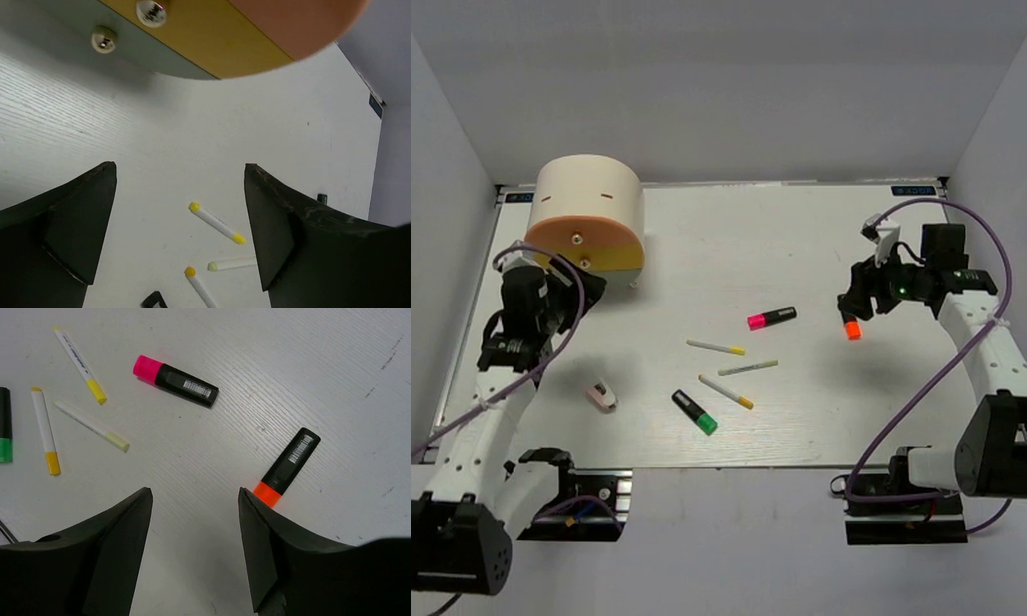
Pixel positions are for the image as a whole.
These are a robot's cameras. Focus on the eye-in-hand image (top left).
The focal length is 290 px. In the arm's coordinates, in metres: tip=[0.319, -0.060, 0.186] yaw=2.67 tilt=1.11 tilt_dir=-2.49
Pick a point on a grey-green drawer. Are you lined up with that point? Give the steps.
Grey-green drawer: pixel (72, 11)
Spot straight below the gripper: (70, 161)
Error right in the image ~ -0.023 m
Error up in the image ~ 0.120 m
Image right, in the arm's axes = (cos(yaw), sin(yaw)) = (cos(2.67), sin(2.67)) = (-0.891, 0.454)
Image up, in the arm's axes = (-sin(yaw), cos(yaw)) = (-0.454, -0.891)
Move = error right * image right + error up * image up = -0.023 * (-0.891, 0.454) + 0.120 * (-0.454, -0.891) = (-0.034, -0.117) m
Goal = tip + move = (0.319, -0.060) + (-0.034, -0.117) = (0.285, -0.177) m
Length of the move = sqrt((-0.034)**2 + (-0.117)**2) = 0.122 m
Lined up (within 0.02 m)? 0.122 >= 0.02, so no
